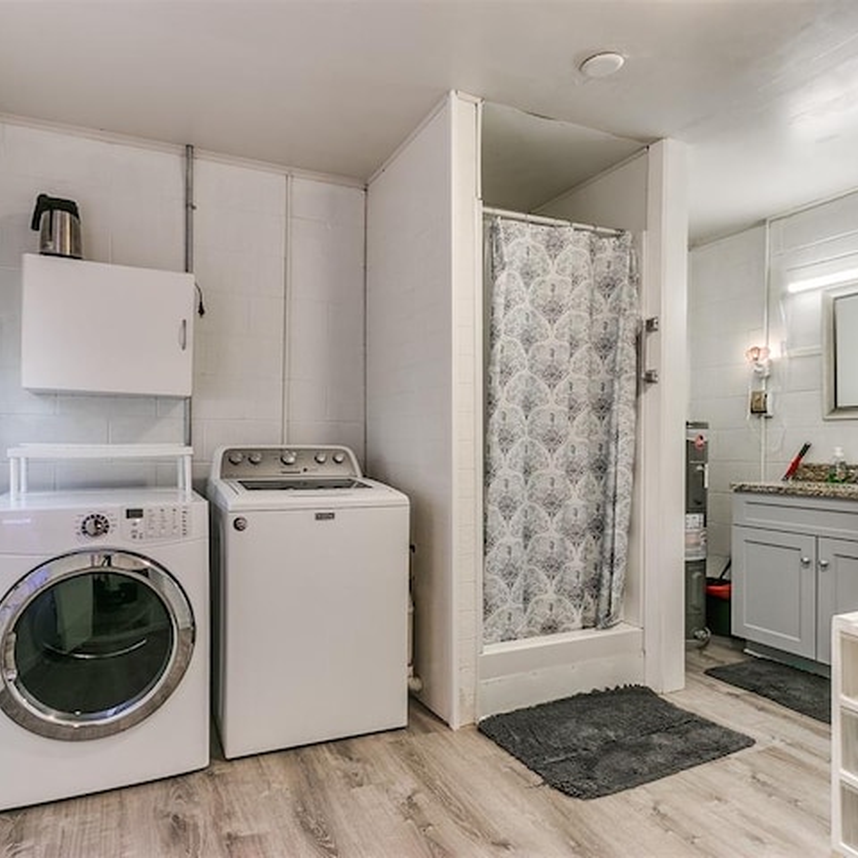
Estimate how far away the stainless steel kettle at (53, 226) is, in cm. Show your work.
Edge pixels: (56, 197), (56, 256)
Real size ≈ 23.3 cm
Size in pixels = 256 - 197 = 59 px
Focal length ≈ 600 px
Distance = focal length · real size / size in pixels = 600 · 23.3 / 59 = 236.9 cm
